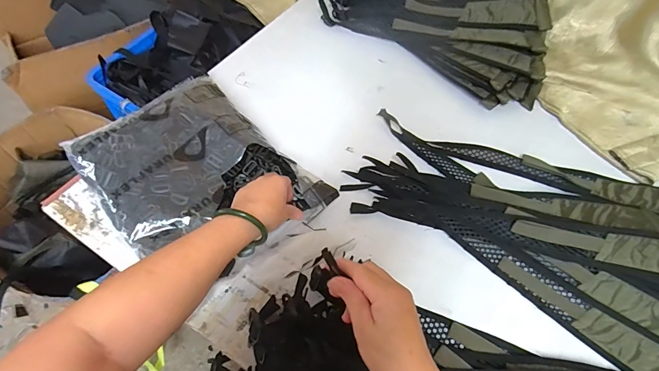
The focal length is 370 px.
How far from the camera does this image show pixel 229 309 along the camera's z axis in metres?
0.498

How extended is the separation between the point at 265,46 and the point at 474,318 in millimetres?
656

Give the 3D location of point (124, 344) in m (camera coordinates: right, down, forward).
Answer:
(-0.175, 0.135, 0.315)

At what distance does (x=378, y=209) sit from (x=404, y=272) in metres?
0.108

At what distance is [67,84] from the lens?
1.046 metres

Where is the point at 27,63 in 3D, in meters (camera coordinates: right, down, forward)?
(-0.786, -0.319, 0.963)

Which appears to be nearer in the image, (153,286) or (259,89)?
(153,286)

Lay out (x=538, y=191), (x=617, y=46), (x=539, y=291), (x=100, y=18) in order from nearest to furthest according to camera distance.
(x=539, y=291) → (x=538, y=191) → (x=617, y=46) → (x=100, y=18)

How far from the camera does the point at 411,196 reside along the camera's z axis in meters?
0.594

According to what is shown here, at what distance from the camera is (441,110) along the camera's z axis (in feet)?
2.334

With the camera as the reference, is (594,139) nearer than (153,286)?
No

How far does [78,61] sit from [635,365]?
1.350 m

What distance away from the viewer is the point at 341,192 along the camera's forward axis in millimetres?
595

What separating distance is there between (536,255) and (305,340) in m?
0.360

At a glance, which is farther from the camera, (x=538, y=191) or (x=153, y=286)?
(x=538, y=191)

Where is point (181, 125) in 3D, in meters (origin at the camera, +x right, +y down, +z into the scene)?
(-0.235, -0.096, 0.588)

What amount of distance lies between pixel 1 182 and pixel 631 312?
4.452 feet

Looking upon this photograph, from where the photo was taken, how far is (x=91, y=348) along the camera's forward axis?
29.3 cm

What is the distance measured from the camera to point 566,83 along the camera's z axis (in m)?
0.745

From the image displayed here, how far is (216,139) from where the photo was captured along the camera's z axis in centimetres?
58.6

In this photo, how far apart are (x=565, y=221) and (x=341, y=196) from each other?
0.336 meters

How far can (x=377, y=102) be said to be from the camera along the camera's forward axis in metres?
0.713

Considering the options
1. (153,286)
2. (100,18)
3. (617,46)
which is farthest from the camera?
(100,18)
